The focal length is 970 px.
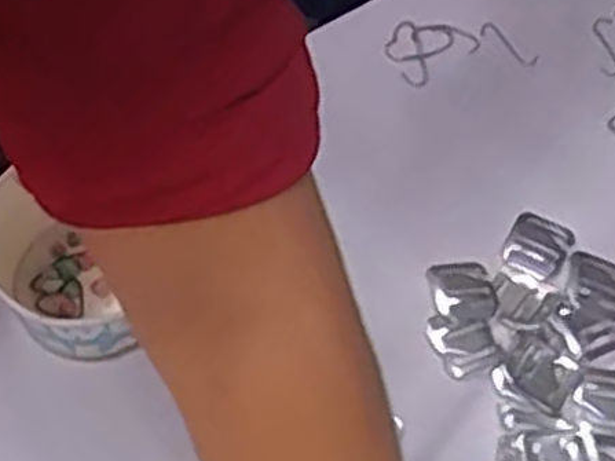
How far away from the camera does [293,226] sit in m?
0.269

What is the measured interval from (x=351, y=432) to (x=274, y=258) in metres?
0.062

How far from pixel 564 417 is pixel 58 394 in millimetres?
246

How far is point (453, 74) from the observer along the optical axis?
585 millimetres

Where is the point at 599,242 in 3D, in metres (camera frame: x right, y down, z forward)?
(0.149, 0.007, 0.535)

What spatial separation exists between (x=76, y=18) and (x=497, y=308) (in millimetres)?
338

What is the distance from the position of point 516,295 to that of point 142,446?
202mm

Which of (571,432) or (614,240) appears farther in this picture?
(614,240)

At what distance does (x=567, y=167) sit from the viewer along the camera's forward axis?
22.13 inches

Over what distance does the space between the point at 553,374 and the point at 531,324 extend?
0.027 meters

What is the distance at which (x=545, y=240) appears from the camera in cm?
53.2

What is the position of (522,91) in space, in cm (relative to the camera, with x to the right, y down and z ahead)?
(12.0, -7.9, 58.7)

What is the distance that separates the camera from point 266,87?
0.818 feet

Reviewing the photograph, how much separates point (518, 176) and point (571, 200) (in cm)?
3.0

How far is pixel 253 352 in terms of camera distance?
0.277m

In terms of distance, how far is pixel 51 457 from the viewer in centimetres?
45.8

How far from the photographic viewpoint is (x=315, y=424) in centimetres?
28.8

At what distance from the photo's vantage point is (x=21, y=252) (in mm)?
504

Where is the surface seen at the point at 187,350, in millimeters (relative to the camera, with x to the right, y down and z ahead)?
(-35, 35, 283)
